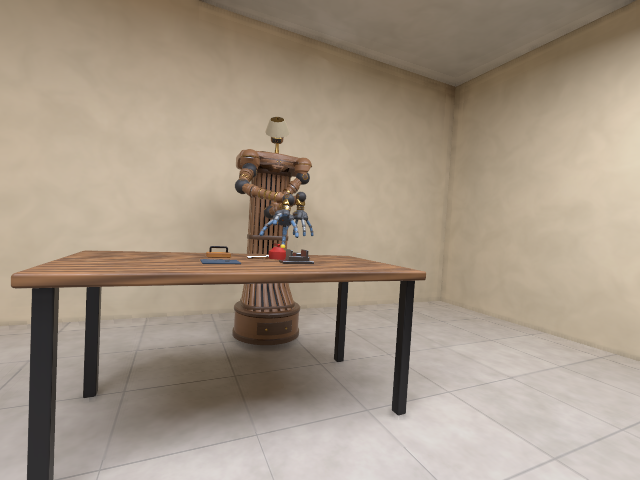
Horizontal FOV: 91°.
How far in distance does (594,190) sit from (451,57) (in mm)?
2263

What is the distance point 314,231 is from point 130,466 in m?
2.896

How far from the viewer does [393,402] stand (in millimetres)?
1743

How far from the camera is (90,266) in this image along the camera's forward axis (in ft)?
3.924

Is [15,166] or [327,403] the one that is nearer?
[327,403]

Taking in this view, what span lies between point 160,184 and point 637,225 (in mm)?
4471

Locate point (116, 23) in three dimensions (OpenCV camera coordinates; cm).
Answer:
(-189.8, -201.9, 291.9)

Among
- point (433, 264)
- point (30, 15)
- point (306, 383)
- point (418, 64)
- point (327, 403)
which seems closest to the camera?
point (327, 403)

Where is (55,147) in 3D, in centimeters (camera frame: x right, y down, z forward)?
(-235.3, -82.3, 278.4)

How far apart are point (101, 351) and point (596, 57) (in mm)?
5166

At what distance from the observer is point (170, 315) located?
3.251m

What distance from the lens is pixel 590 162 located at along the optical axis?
3.131 meters

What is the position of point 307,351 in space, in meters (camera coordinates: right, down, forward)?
(-0.101, 0.902, 2.534)

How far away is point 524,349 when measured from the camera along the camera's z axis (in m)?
2.879

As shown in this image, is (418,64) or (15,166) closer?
(15,166)

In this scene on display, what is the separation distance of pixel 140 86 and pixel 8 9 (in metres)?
1.050

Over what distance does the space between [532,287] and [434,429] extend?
107.96 inches

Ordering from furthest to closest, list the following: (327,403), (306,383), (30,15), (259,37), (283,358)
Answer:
(259,37)
(30,15)
(283,358)
(306,383)
(327,403)

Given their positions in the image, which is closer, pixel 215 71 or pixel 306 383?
pixel 306 383

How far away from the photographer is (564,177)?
131.37 inches

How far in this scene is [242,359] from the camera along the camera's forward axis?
2312 mm

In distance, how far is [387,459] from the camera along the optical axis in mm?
1377

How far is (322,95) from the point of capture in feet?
12.535
